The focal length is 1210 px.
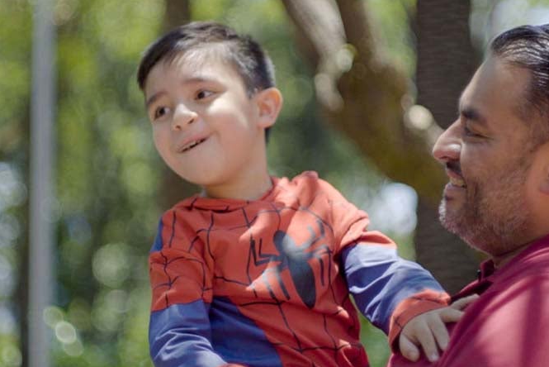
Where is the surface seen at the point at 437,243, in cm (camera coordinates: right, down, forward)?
(62, 23, 466)

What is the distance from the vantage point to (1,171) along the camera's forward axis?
74.0 feet

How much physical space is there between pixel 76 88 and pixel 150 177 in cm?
343

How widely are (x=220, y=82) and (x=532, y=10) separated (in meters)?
13.8

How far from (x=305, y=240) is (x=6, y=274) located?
2353 cm

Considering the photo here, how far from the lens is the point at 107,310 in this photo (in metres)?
28.1

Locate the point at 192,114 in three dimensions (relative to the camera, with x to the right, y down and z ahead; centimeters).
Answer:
(-19, -16, 275)

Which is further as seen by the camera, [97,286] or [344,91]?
[97,286]

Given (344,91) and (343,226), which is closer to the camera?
(343,226)

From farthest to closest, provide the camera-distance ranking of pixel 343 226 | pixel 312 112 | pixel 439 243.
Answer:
pixel 312 112, pixel 439 243, pixel 343 226

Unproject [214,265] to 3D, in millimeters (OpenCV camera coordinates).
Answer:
(-130, 177, 2612)

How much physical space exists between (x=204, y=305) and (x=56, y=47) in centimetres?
1956

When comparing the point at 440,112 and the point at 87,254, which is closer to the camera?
the point at 440,112

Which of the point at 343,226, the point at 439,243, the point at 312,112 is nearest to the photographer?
the point at 343,226

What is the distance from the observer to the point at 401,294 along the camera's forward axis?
8.02 feet

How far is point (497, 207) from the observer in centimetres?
218

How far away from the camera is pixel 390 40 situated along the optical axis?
18294 millimetres

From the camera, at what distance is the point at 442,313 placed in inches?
86.4

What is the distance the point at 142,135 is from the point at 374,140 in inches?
846

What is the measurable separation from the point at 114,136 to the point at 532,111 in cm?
2409

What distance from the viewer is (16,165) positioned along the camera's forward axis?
883 inches

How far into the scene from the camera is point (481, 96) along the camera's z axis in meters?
2.19

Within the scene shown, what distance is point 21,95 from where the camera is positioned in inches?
889
